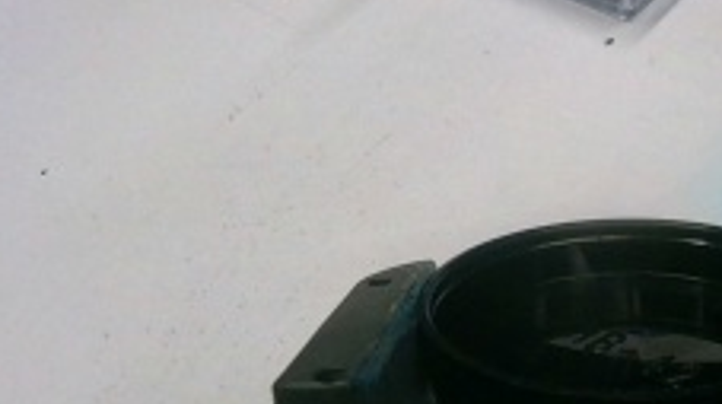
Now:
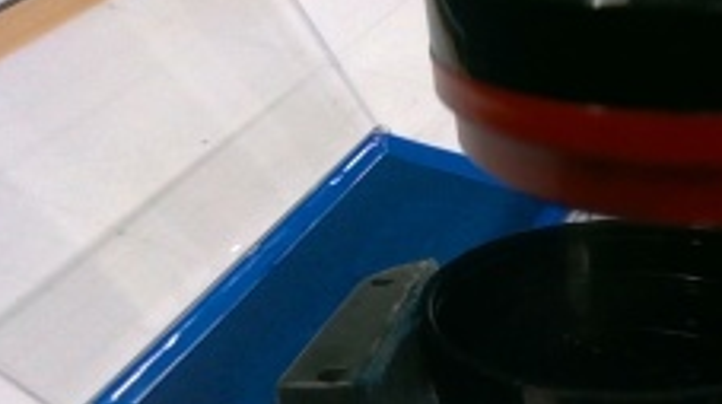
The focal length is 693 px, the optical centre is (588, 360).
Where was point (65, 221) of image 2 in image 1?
out of view
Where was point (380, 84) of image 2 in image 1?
out of view
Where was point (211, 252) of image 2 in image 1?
out of view
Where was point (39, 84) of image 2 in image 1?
out of view
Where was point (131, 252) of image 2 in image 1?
out of view
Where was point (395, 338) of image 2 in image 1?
on the gripper
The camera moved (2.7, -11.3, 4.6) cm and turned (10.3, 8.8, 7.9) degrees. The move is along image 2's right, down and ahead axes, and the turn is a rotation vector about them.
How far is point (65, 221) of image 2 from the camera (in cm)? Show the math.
Same point in image 1: out of view, so can't triangulate
Estimated depth ≈ 25.4 cm
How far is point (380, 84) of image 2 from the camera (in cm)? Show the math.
Same point in image 1: out of view, so can't triangulate
Estimated depth ≈ 29.8 cm
